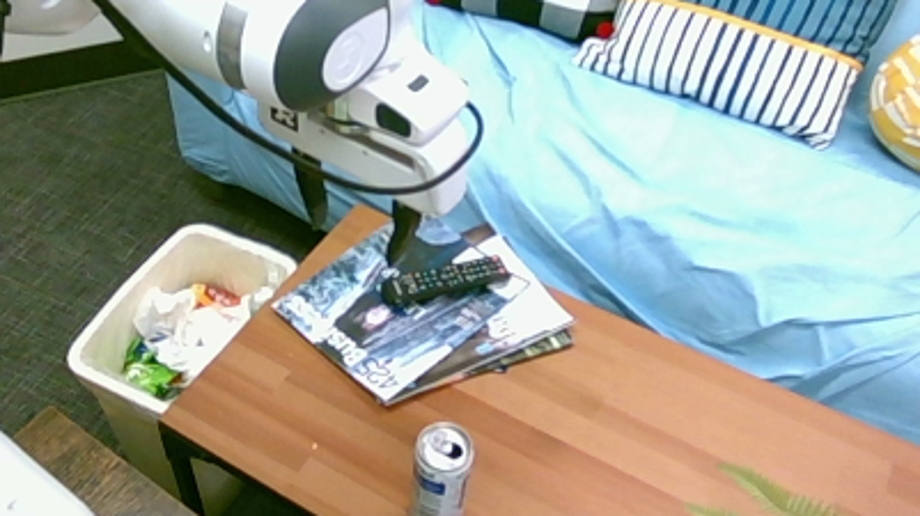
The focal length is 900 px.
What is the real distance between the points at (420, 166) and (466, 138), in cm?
4.2
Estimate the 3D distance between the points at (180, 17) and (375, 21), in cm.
12.7
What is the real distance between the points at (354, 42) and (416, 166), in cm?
15.7
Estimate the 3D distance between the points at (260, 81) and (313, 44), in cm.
4.6
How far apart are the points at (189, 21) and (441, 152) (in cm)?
21.5
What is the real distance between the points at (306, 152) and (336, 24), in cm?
25.3
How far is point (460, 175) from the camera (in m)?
0.711
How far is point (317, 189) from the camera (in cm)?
82.4
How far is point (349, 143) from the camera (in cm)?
74.1
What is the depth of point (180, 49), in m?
0.599
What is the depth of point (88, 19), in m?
0.383
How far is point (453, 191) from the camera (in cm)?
71.2
